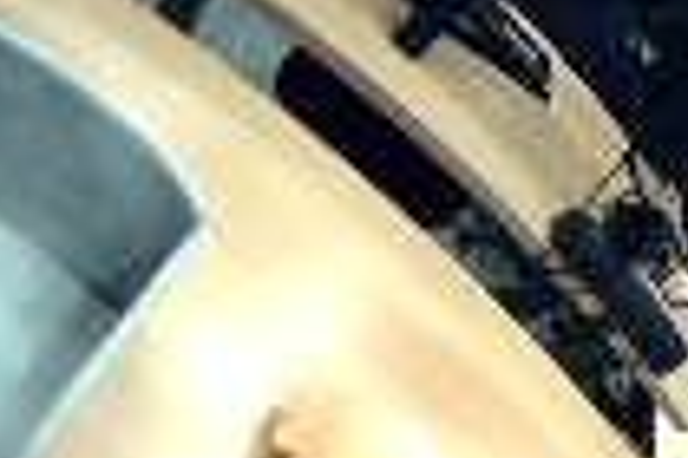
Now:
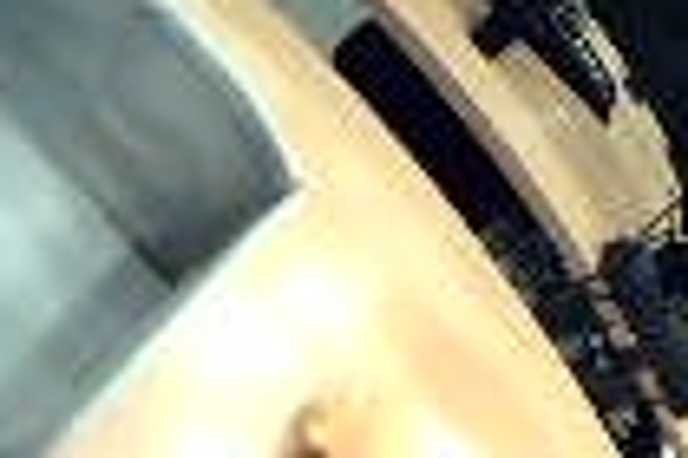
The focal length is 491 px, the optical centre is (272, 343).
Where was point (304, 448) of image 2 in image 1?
[272, 451]
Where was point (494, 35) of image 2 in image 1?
[417, 37]
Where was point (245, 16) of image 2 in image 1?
[166, 62]
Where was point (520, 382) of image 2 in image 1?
[488, 362]
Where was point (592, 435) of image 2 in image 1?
[573, 404]
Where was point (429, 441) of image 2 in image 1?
[383, 428]
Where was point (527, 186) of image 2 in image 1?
[469, 175]
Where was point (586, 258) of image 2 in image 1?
[537, 234]
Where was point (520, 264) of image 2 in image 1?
[481, 253]
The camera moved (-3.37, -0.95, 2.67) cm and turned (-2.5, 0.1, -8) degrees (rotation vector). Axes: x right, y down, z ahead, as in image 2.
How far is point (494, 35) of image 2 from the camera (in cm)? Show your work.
Same point in image 1: (417, 37)
Lens distortion: too large to triangulate
Depth ≈ 45.9 cm
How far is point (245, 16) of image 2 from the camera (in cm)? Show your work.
Same point in image 1: (166, 62)
Lens distortion: too large to triangulate
Depth ≈ 41.2 cm
